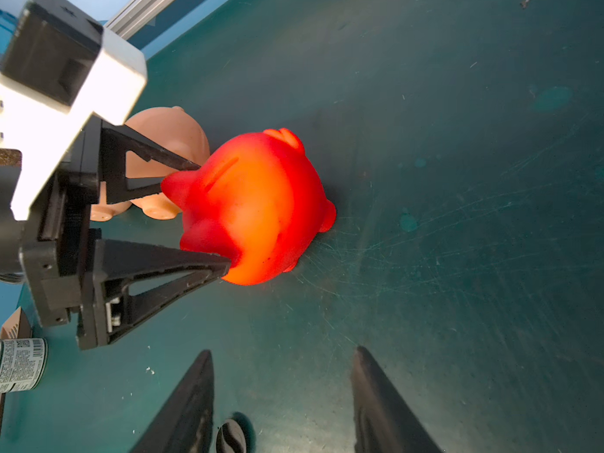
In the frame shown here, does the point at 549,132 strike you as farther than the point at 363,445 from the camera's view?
Yes

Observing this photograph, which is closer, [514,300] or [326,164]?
[514,300]

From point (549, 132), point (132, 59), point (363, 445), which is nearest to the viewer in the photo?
point (363, 445)

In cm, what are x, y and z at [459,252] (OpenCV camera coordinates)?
(10.6, 1.5, 21.2)

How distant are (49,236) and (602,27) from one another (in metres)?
0.35

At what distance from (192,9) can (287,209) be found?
48.5cm

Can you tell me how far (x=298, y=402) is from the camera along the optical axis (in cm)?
24.1

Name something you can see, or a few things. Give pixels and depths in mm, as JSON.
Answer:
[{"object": "green table", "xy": [490, 185], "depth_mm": 212}, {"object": "dark round plug", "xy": [232, 443], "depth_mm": 257}, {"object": "peach piggy bank", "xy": [170, 136], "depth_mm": 294}, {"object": "red piggy bank", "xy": [265, 203], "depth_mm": 196}]

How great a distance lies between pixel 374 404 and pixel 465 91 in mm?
237

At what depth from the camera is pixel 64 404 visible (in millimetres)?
404

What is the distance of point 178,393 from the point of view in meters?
0.08

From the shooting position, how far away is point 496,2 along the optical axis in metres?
0.24

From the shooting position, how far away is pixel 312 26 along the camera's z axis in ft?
1.11

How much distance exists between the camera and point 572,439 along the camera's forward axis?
0.17m

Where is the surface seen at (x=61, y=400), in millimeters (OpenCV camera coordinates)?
(-349, 235, 410)

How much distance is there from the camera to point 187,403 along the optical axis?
0.08 metres

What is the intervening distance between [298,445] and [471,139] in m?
0.25

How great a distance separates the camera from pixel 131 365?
352 mm
